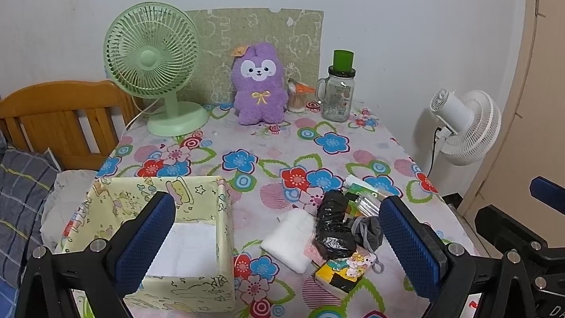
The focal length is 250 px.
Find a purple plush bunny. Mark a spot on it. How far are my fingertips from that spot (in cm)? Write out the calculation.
Where the fingertips would meet: pixel (275, 187), depth ≈ 13.1 cm
Purple plush bunny: pixel (259, 88), depth ≈ 60.7 cm
Forward = object depth - fingertip depth = 60.7 - 13.1 = 47.6 cm
Right of the fingertips ≈ -4.1 cm
Down from the fingertips ≈ -12.2 cm
Total distance = √(forward² + right² + down²) = √(47.6² + (-4.1)² + (-12.2)²) = 49.3 cm
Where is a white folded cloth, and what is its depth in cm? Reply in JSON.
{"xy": [288, 239], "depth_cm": 30.7}
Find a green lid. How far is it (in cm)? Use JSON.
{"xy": [343, 61], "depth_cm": 58.3}
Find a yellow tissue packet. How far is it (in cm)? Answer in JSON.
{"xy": [339, 275], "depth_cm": 25.5}
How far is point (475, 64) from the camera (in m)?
0.767
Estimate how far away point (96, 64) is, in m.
0.618
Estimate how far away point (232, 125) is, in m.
0.622
